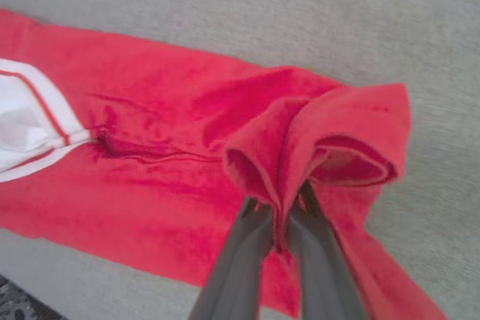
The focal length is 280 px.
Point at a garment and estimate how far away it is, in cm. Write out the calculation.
Position in the image: (114, 133)
Opposite edges: (177, 279), (222, 56)
Size in the image = sqrt((222 - 177)**2 + (279 - 56)**2) = 227 px
Real size ~ 14.0 cm
Depth = focal length * real size / size in the image = 280 * 14.0 / 227 = 17.3 cm
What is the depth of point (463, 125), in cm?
15.5
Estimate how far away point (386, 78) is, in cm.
16.3
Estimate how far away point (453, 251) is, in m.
0.149
